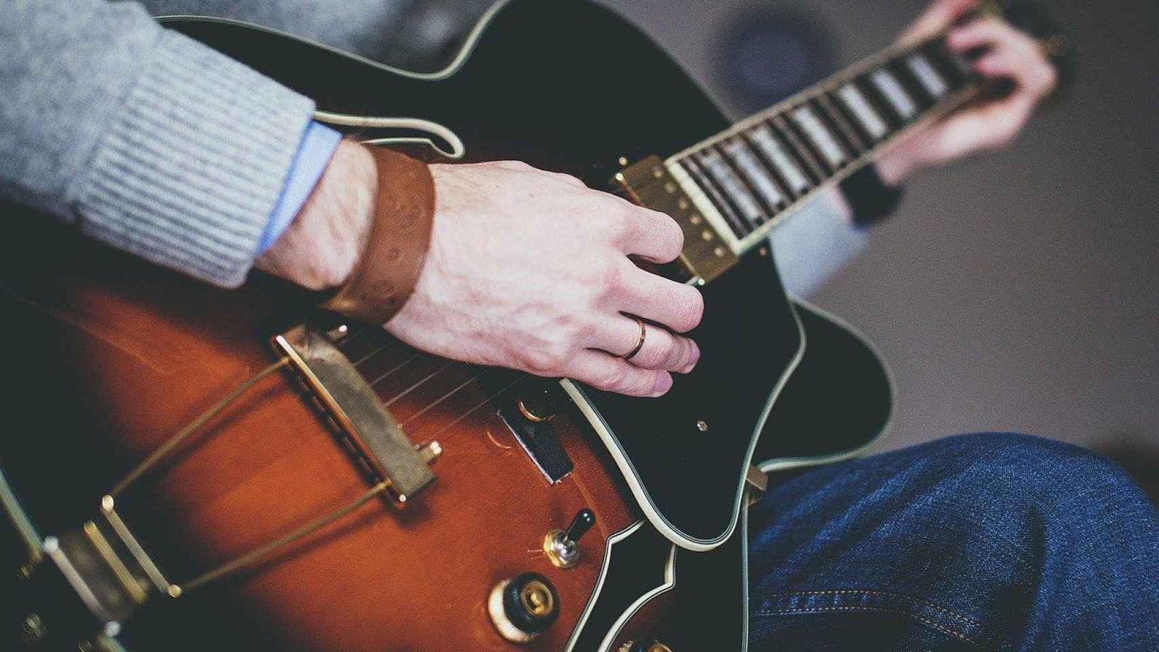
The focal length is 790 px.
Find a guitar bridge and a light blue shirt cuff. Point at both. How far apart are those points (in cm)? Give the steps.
Guitar bridge: pixel (357, 410), depth ≈ 33.6 cm
Light blue shirt cuff: pixel (300, 180), depth ≈ 32.6 cm
Offset across the image ≈ 9.9 cm
Depth offset = 33.6 - 32.6 = 1.0 cm
Total distance = √(offset across the image² + depth offset²) = √(9.9² + 1.0²) = 10.0 cm
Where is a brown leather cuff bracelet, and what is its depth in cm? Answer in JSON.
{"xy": [390, 242], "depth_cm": 33.4}
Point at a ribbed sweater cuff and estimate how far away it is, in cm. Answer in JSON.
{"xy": [193, 161], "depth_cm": 30.4}
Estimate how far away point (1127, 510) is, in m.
0.422
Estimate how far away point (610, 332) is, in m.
0.375
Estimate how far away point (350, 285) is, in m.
0.331
